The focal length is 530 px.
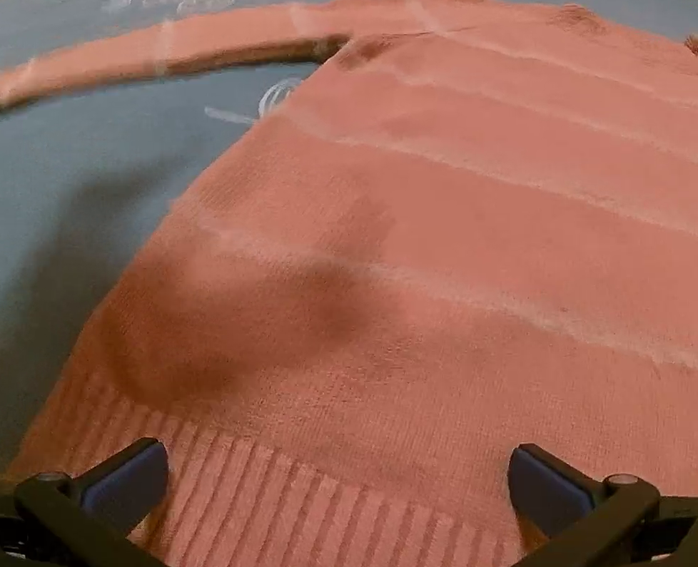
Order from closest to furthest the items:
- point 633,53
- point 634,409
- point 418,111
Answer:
point 634,409 → point 418,111 → point 633,53

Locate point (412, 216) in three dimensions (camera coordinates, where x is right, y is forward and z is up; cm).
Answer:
(2.7, 22.2, 2.8)

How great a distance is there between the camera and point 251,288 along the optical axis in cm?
19.5

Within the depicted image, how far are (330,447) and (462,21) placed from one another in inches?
15.13

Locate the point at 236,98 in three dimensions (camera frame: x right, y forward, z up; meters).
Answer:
(-0.070, 0.319, 0.118)

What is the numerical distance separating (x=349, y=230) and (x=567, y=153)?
13.3 cm

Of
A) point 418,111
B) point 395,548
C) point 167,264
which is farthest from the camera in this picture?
point 418,111

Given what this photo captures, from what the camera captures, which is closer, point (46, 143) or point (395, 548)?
point (395, 548)

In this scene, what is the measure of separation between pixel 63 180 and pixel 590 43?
420mm

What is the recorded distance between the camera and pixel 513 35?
392mm

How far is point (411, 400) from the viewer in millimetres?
162

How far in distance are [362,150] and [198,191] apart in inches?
3.22

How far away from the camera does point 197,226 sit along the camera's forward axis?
0.712 ft

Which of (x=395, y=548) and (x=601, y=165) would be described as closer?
(x=395, y=548)

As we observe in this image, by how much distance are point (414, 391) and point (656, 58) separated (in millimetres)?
413

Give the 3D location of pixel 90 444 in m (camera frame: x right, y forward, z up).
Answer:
(-0.083, 0.151, -0.051)

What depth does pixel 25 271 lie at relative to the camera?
0.713ft

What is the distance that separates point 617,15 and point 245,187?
1.668 feet

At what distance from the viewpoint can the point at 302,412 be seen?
6.29 inches

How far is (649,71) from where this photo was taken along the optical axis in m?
0.361

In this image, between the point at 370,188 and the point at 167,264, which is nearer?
the point at 167,264

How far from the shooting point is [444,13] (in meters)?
0.421

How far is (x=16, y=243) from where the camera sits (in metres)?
0.232
